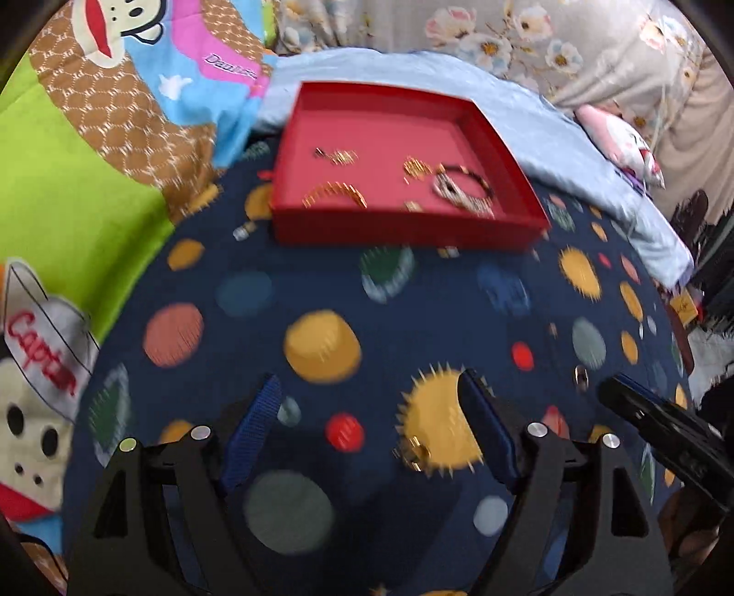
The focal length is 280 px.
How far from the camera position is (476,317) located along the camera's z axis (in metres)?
0.201

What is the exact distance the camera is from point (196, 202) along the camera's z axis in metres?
0.248

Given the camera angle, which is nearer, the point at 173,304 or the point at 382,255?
the point at 173,304

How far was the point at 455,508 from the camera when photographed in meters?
0.122

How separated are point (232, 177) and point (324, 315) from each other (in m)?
0.216

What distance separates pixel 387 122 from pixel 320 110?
94 mm

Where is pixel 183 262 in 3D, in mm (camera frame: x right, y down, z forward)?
(-152, -29, 196)

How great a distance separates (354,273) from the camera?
0.210m

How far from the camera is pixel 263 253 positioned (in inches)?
8.32

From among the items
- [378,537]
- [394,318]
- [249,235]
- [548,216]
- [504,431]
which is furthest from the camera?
[548,216]

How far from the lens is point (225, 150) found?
0.290 m

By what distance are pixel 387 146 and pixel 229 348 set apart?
275 millimetres

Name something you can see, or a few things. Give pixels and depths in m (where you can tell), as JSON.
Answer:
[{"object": "dark planet-print cloth", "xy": [321, 294], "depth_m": 0.196}, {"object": "red tray", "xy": [408, 229], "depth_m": 0.213}, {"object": "gold bangle", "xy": [337, 190]}, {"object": "dark bead bracelet", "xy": [468, 181]}]

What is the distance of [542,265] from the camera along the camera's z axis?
9.79 inches

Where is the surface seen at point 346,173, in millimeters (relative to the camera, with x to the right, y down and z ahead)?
(-21, -127, 268)

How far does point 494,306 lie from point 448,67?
3.323 feet

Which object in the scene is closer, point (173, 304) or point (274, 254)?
point (173, 304)

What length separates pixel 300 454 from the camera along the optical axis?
0.134 metres
